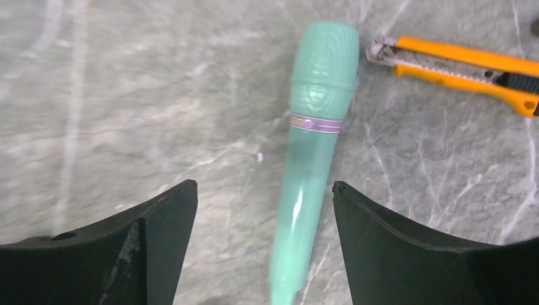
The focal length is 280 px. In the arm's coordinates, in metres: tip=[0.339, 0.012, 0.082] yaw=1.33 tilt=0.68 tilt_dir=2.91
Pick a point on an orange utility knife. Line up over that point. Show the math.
Orange utility knife: pixel (457, 63)
Where the gripper would land: (268, 155)
Offset right in the image ≈ 0.142 m
Offset up in the image ≈ 0.073 m
Image right, in the arm's axes = (cos(yaw), sin(yaw)) = (cos(1.33), sin(1.33)) = (0.238, 0.971)
Image up, in the arm's axes = (-sin(yaw), cos(yaw)) = (-0.971, 0.238)
Move = offset right · image right + offset up · image up = 0.142 · (0.238, 0.971) + 0.073 · (-0.971, 0.238) = (-0.037, 0.155) m
Goal = tip + move = (0.339, 0.012) + (-0.037, 0.155) = (0.302, 0.167) m
Distance to move = √((-0.037)² + 0.155²) = 0.159 m
Lined up before moving (within 0.02 m)? 0.159 ≥ 0.02, so no
